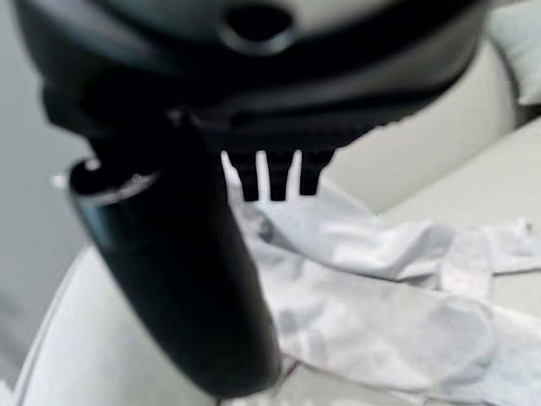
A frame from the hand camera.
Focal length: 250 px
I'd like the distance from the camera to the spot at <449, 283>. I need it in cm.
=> Depth: 24.2 centimetres.
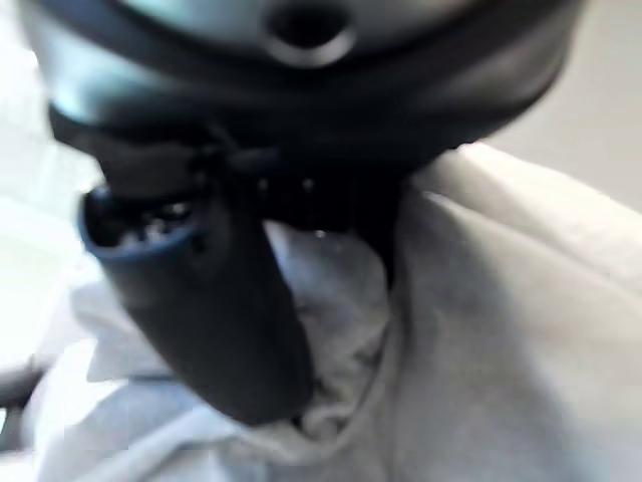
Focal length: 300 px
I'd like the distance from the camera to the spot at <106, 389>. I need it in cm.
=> Depth: 10.0 centimetres.
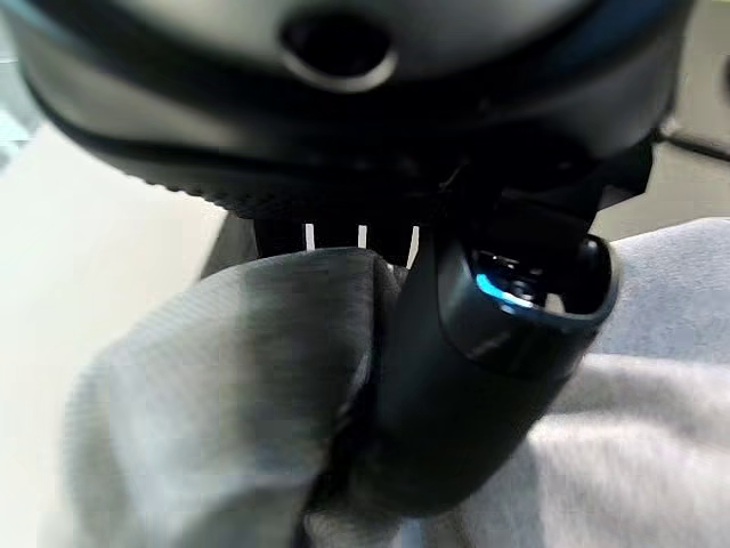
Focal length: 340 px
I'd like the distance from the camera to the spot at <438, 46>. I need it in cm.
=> Depth: 4.3 centimetres.
